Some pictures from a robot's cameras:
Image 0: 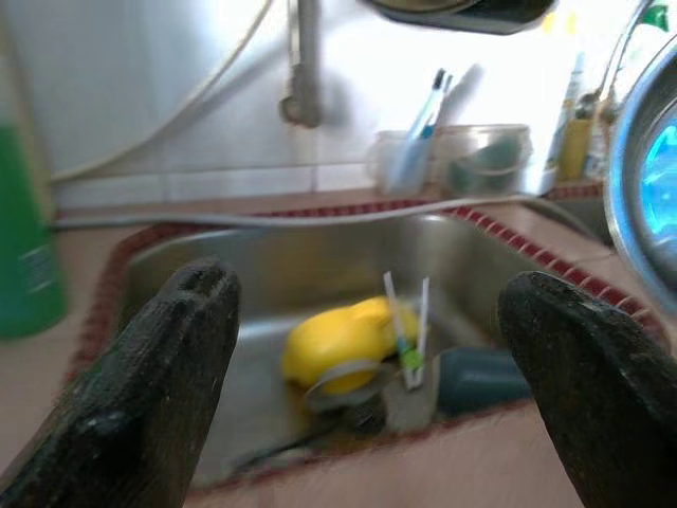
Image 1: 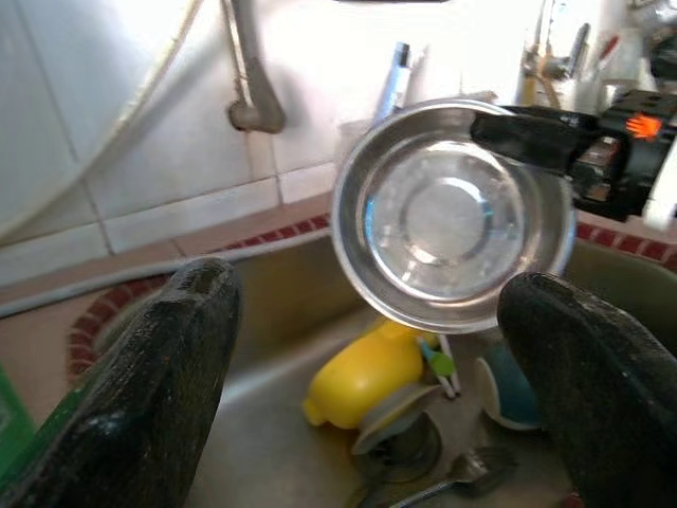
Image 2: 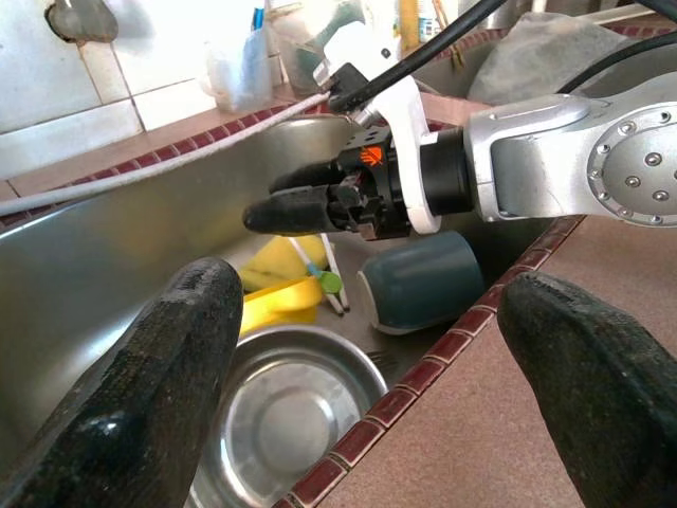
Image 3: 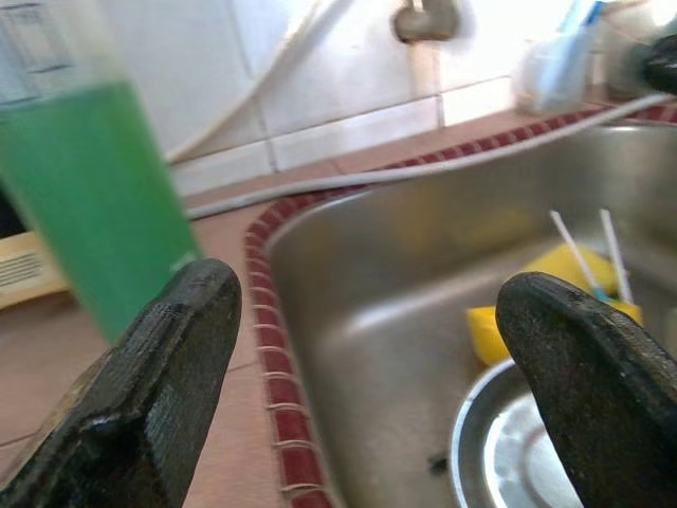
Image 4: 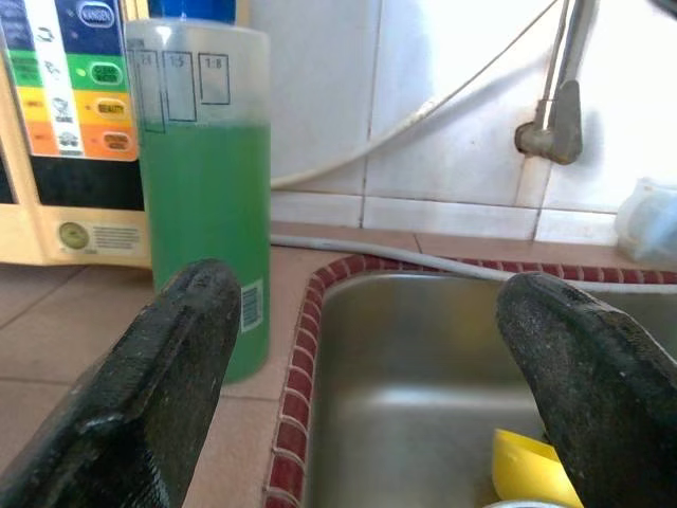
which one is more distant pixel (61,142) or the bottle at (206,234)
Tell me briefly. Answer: Pixel (61,142) lies farther out.
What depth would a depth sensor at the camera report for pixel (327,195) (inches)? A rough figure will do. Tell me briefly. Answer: That's 18 inches.
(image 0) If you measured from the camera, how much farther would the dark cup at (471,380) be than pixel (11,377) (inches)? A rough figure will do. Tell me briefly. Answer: Approximately 6 inches.
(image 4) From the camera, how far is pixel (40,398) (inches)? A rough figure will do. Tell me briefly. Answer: Around 8 inches.
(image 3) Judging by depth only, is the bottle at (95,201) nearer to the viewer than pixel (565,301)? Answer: No.
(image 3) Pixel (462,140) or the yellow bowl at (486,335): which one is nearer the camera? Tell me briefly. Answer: Pretty sure it's the yellow bowl at (486,335).
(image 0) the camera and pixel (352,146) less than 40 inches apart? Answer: Yes.
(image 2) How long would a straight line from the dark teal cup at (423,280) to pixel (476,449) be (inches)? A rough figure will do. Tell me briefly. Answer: Looks like 9 inches.
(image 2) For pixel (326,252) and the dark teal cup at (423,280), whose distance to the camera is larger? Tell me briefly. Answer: Pixel (326,252) is the farther one.
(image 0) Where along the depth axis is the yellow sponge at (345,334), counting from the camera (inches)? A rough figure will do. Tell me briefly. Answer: 17 inches, roughly.
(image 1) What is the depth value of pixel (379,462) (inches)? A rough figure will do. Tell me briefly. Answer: Close to 15 inches.
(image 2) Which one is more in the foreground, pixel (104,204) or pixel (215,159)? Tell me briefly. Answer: Pixel (104,204).
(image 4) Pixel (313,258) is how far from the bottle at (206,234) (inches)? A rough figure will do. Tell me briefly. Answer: approx 8 inches
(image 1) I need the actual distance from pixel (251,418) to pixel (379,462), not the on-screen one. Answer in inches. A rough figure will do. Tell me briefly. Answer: It's about 5 inches.
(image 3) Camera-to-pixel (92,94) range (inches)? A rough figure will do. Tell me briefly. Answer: That's 6 inches.
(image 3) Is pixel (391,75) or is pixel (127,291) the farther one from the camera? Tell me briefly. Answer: It's pixel (391,75).
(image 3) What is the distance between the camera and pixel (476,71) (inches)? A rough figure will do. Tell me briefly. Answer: It's 18 inches away.
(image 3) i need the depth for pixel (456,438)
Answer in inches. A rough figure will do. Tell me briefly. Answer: Depth: 11 inches.
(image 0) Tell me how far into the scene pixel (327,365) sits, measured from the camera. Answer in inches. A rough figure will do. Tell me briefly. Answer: 16 inches, roughly.
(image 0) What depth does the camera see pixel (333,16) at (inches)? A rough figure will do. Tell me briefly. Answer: The camera is 20 inches from pixel (333,16).
